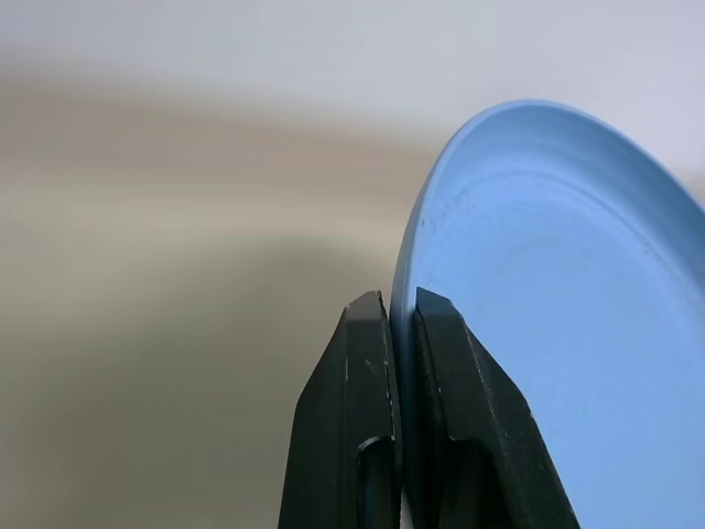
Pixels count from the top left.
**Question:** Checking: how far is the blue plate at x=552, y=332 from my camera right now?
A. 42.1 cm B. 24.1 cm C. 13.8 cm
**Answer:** C

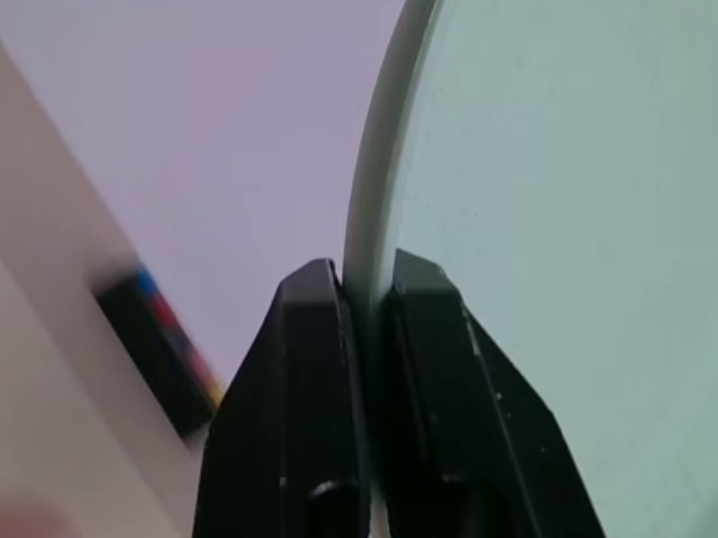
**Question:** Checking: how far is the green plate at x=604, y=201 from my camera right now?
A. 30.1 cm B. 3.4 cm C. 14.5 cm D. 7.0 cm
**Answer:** C

